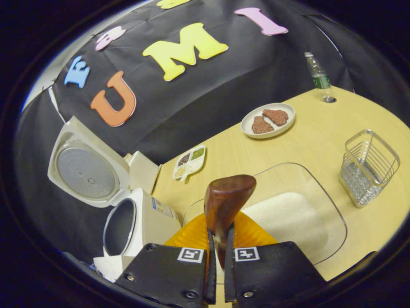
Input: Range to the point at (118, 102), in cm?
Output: 59.6 centimetres
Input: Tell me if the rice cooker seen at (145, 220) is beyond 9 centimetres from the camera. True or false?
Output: true
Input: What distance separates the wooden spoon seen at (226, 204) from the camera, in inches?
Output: 3.1 inches
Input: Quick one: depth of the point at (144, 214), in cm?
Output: 20.9 centimetres
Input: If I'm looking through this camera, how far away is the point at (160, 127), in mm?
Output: 682 millimetres
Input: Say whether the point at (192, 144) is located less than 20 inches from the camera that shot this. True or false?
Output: false
